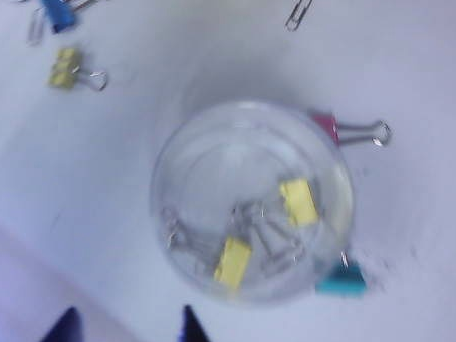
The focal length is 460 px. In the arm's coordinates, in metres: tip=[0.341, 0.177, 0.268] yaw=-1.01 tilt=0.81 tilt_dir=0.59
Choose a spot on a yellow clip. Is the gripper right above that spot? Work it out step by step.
Yellow clip: pixel (236, 252)
Spot straight below the gripper: (173, 274)
Offset right in the picture ≈ 0.038 m
Offset up in the picture ≈ 0.014 m
Picture right, in the arm's axes = (cos(yaw), sin(yaw)) = (cos(-1.01), sin(-1.01)) = (0.532, -0.847)
Picture up, in the arm's axes = (-sin(yaw), cos(yaw)) = (0.847, 0.532)
Move = offset right × picture right + offset up × picture up = 0.038 × (0.532, -0.847) + 0.014 × (0.847, 0.532) = (0.032, -0.025) m
Goal = tip + move = (0.341, 0.177) + (0.032, -0.025) = (0.373, 0.152) m
Distance to move = √(0.032² + (-0.025)²) = 0.041 m
Lined up (within 0.02 m)? 0.041 ≥ 0.02, so no
